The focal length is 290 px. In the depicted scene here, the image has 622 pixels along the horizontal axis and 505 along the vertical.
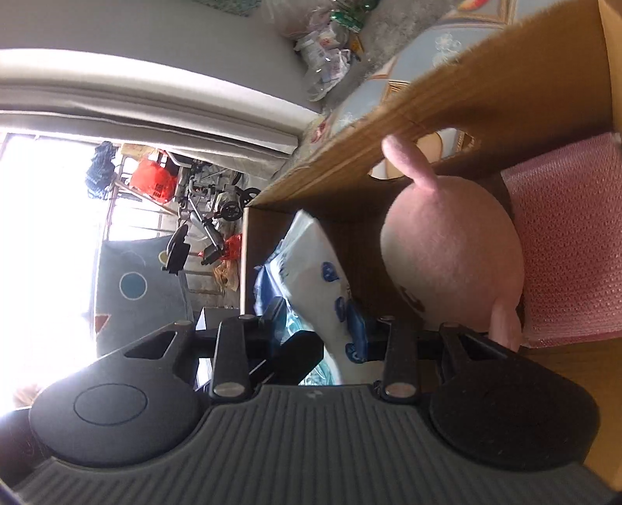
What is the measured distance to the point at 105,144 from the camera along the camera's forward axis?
1558 mm

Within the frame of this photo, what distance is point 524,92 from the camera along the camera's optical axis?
0.096 meters

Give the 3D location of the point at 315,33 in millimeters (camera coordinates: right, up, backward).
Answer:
(-2, 1022, -1221)

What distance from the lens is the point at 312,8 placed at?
3.852ft

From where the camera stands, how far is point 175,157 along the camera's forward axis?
1.484m

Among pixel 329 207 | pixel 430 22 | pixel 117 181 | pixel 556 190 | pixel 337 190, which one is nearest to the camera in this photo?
pixel 556 190

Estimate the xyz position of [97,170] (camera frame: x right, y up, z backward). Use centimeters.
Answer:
(-146.0, 43.6, -152.1)

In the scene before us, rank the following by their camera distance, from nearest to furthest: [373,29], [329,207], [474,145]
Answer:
1. [474,145]
2. [329,207]
3. [373,29]

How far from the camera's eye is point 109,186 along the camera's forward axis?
1.683 metres

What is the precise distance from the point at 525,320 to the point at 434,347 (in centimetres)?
8.8

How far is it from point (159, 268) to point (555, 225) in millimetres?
2374

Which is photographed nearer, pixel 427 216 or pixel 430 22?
pixel 427 216

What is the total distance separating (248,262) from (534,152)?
0.763ft

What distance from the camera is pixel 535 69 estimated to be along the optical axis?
0.082 m

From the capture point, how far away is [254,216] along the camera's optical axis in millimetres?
255

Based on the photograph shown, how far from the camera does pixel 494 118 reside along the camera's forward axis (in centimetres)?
11.9

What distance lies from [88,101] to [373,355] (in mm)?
1466

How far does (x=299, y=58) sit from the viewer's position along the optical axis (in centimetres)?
137.0

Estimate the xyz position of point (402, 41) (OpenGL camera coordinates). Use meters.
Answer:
(0.340, 0.757, -0.922)

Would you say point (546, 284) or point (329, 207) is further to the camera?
point (329, 207)

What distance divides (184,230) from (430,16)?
1814mm

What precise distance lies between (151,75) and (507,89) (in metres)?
1.324
